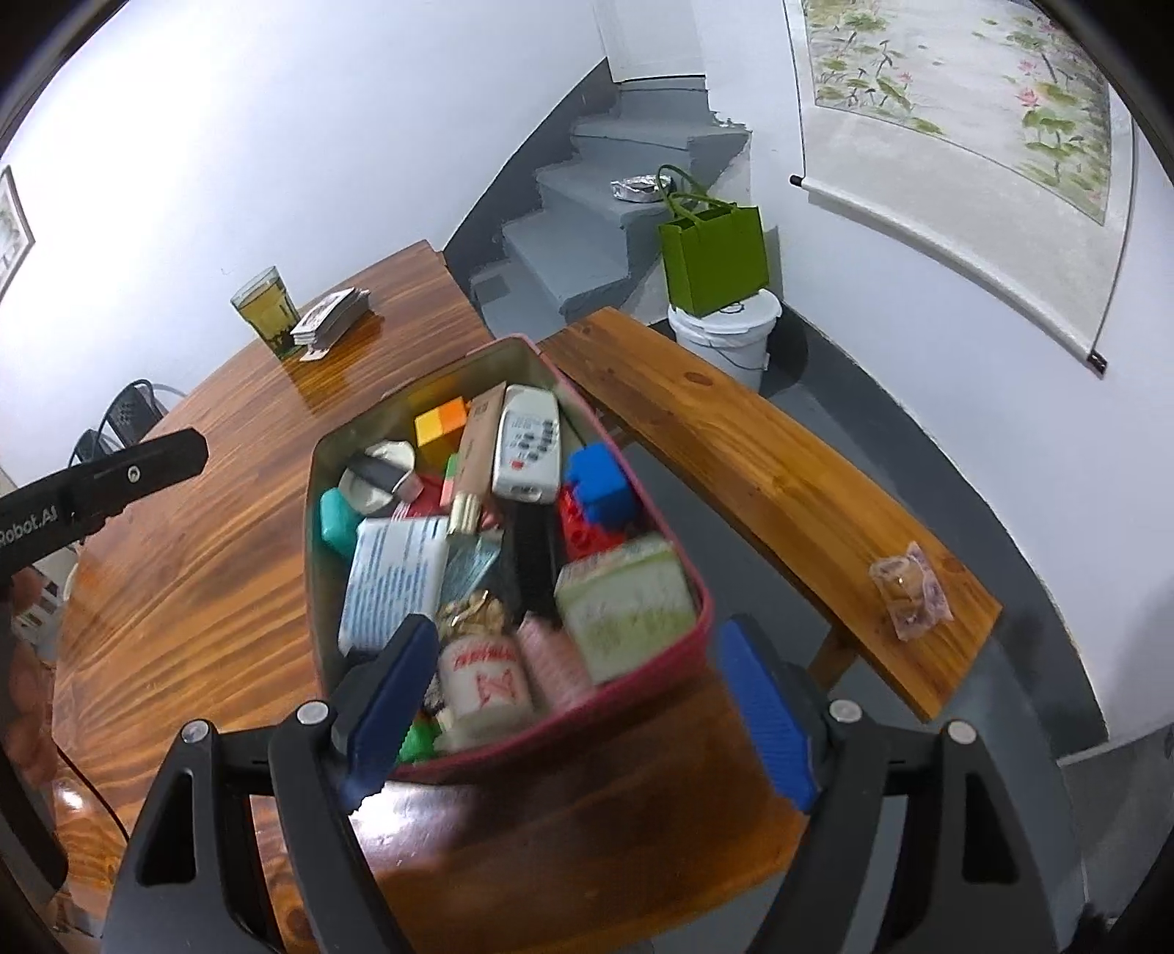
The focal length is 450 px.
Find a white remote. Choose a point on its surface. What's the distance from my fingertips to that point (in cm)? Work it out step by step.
Where the fingertips would meet: pixel (582, 626), depth ≈ 12.9 cm
White remote: pixel (527, 461), depth ≈ 25.5 cm
Ahead = object depth - fingertip depth = 25.5 - 12.9 = 12.6 cm
Right of the fingertips ≈ -3.0 cm
Down from the fingertips ≈ -5.9 cm
Distance = √(ahead² + right² + down²) = √(12.6² + (-3.0)² + (-5.9)²) = 14.2 cm
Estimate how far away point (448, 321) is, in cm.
46.7
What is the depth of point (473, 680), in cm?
18.0
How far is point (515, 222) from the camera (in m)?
1.73
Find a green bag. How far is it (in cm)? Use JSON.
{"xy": [715, 249], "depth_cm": 96.8}
